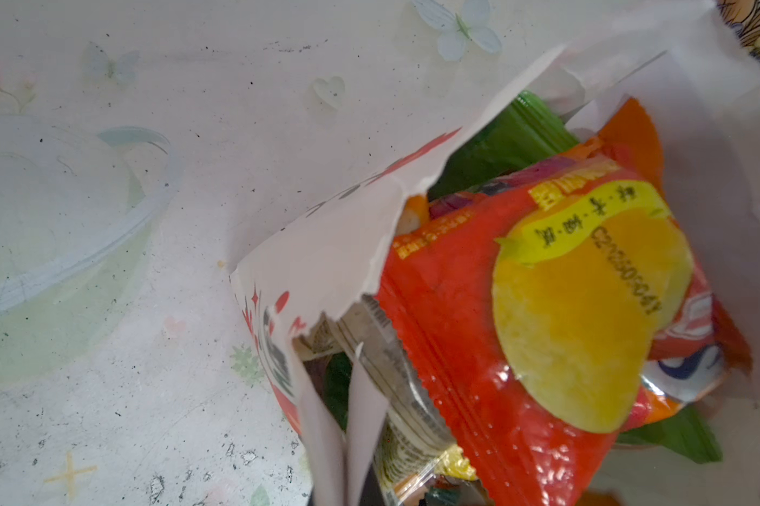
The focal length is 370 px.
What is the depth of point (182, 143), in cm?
32.3
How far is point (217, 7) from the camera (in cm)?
35.2
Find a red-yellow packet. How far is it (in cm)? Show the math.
Location: (565, 338)
Edge pixels: (437, 407), (692, 271)
Span in pixels = √((692 - 437)² + (407 - 271)²) = 289 px
Real span ≈ 8.1 cm
Distance from the camera = focal length · real span / span in pixels = 370 · 8.1 / 289 = 10.4 cm
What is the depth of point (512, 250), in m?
0.100
